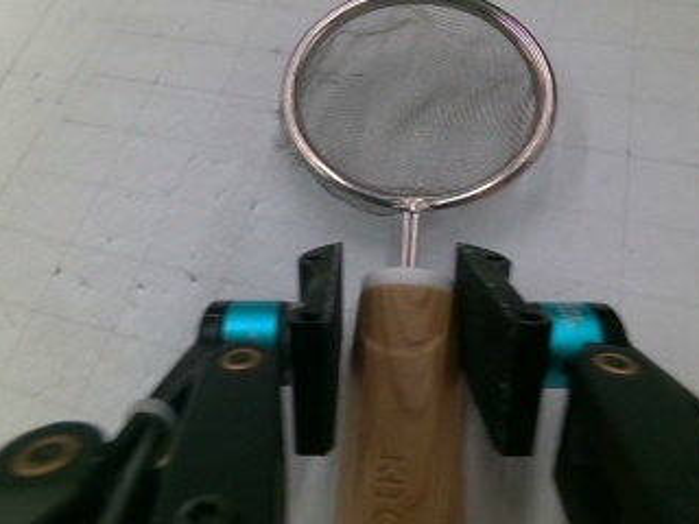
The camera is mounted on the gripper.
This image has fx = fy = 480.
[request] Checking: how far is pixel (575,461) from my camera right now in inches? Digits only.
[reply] 2.6
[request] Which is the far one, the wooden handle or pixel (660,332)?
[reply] pixel (660,332)
